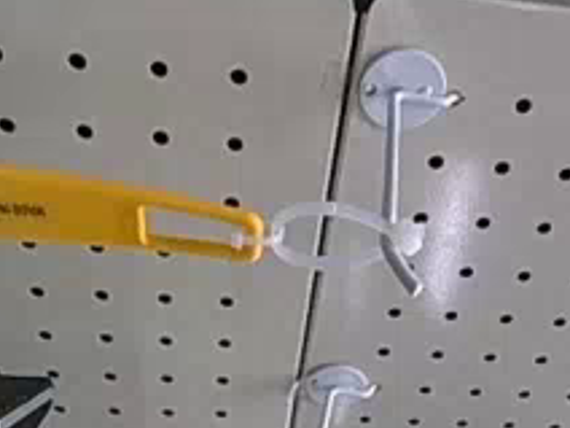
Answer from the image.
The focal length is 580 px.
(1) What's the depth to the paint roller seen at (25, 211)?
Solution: Depth: 15 cm.
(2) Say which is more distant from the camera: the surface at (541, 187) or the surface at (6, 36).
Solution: It's the surface at (541, 187).
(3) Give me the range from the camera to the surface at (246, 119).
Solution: 23 cm or so.
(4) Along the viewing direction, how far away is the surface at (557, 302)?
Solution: It's about 28 cm away.
